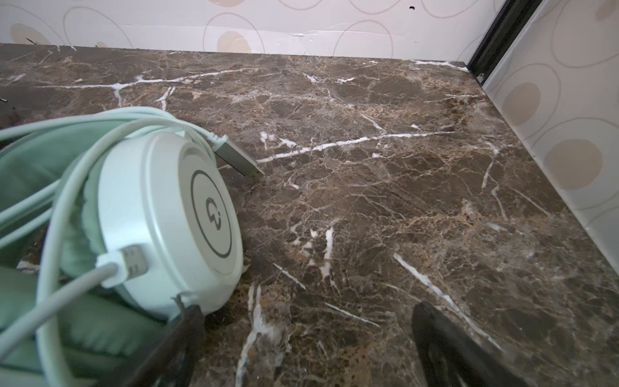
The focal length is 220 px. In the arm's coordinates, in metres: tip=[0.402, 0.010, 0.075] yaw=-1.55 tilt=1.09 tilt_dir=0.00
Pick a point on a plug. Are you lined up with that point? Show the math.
Plug: at (248, 168)
Spot straight below the gripper: (304, 330)
Error right in the picture ≈ -0.052 m
Error up in the picture ≈ 0.121 m
Picture right, in the arm's axes = (cos(yaw), sin(yaw)) = (cos(-1.55), sin(-1.55)) = (0.021, -1.000)
Picture up, in the arm's axes = (-sin(yaw), cos(yaw)) = (1.000, 0.021)
Move = error right × picture right + error up × picture up = -0.052 × (0.021, -1.000) + 0.121 × (1.000, 0.021) = (0.120, 0.055) m
Goal = tip + move = (0.402, 0.010) + (0.120, 0.055) = (0.522, 0.065) m
Distance to move = √(0.120² + 0.055²) = 0.132 m
Lined up (within 0.02 m)? 0.132 ≥ 0.02, so no
